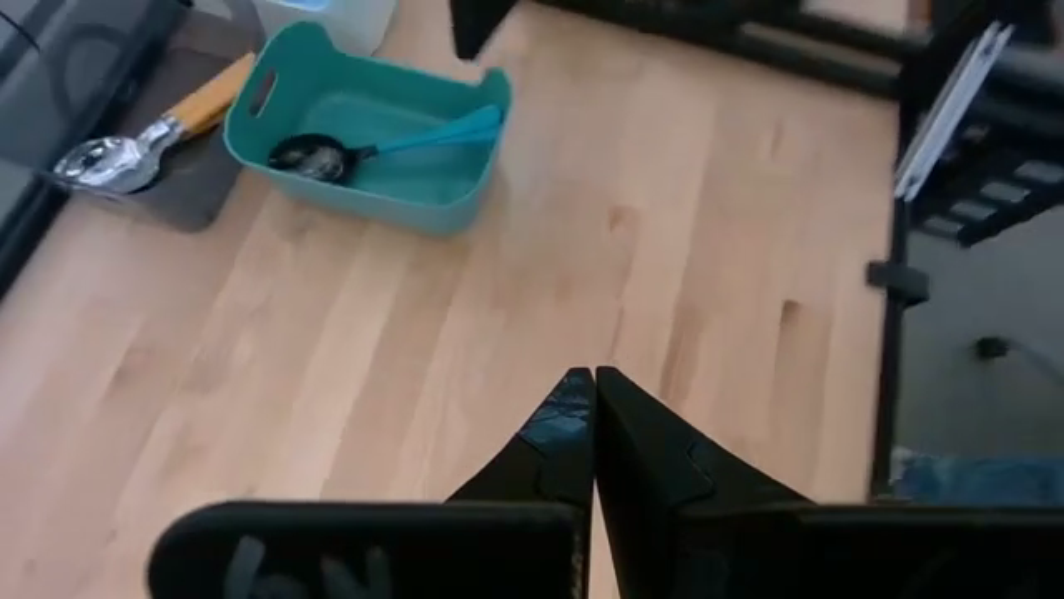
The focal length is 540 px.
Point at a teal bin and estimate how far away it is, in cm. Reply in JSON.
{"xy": [356, 99], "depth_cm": 50.8}
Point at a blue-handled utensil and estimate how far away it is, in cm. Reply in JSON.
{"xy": [311, 155], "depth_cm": 46.3}
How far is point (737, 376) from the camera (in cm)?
45.7
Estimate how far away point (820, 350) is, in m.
0.47
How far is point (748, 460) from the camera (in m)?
0.44
